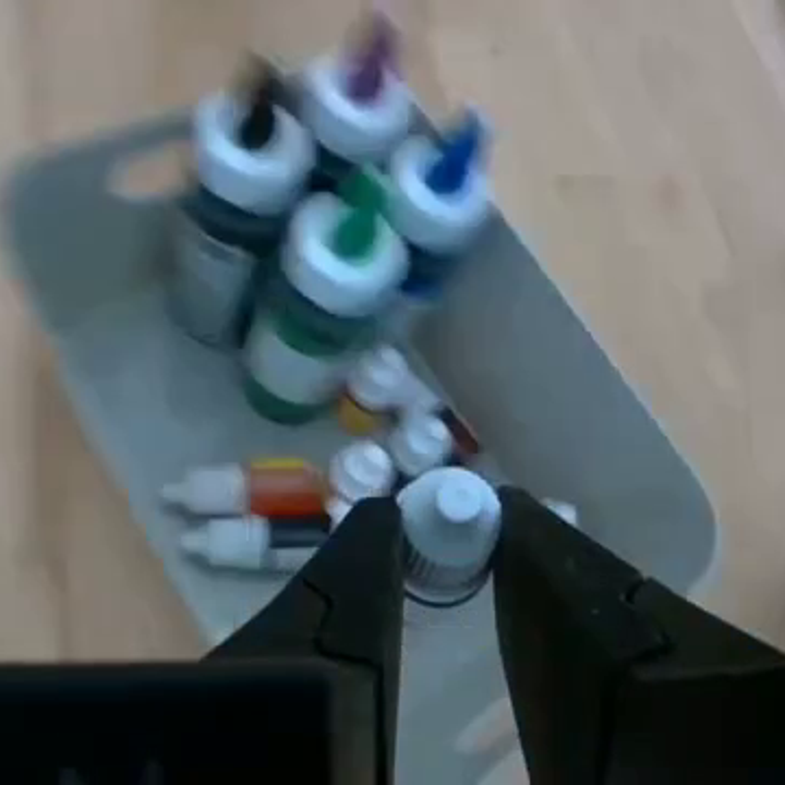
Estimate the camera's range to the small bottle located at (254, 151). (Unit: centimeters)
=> around 18.4 centimeters
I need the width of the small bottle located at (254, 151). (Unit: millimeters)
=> around 28 millimeters
